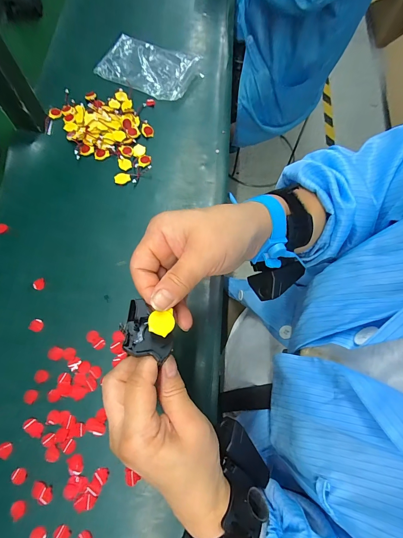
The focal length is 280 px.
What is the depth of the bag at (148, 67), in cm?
51.7
